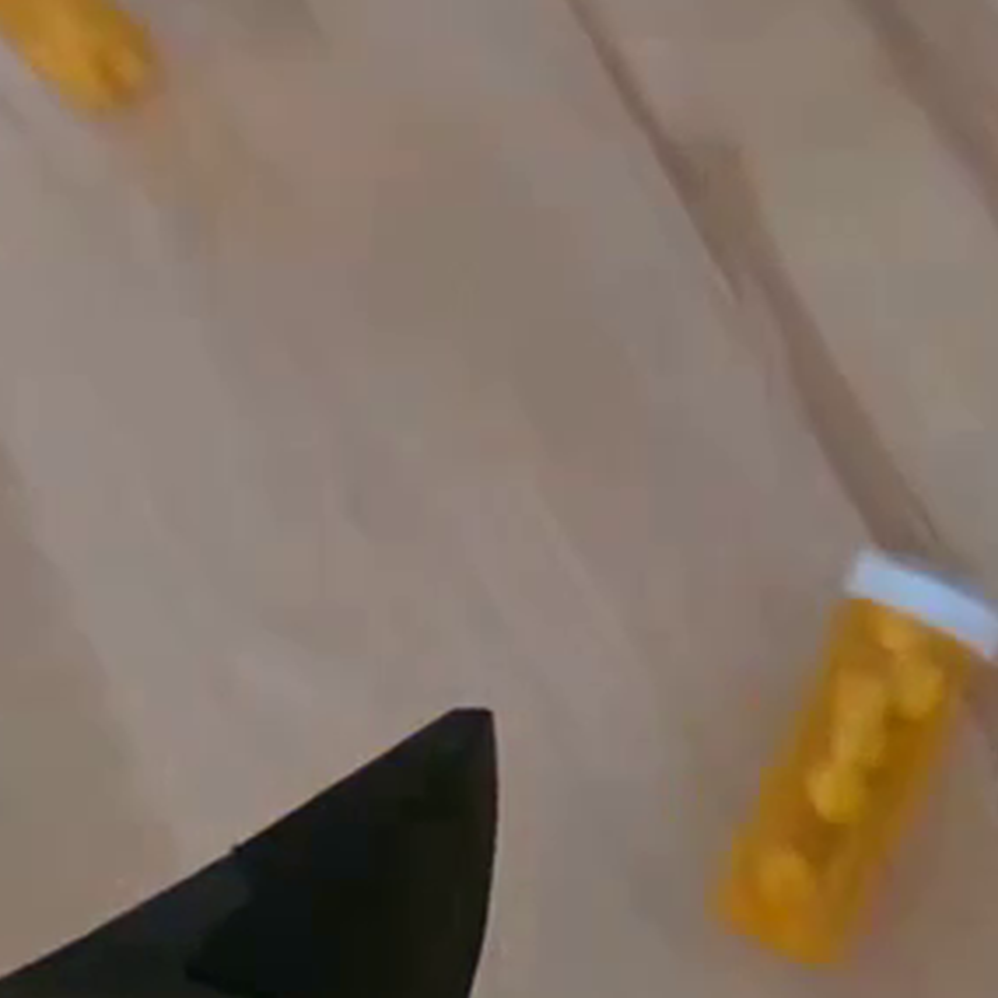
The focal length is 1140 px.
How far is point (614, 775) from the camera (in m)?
0.199
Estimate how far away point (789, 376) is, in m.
0.207
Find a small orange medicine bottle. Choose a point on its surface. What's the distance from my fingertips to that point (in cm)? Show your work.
Where the fingertips would meet: pixel (761, 765), depth ≈ 11.0 cm
Small orange medicine bottle: pixel (915, 639), depth ≈ 17.7 cm
Ahead = object depth - fingertip depth = 17.7 - 11.0 = 6.7 cm
Right of the fingertips ≈ 3.0 cm
Down from the fingertips ≈ -0.8 cm
Total distance = sqrt(ahead^2 + right^2 + down^2) = sqrt(6.7^2 + 3.0^2 + (-0.8)^2) = 7.4 cm
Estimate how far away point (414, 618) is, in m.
0.209
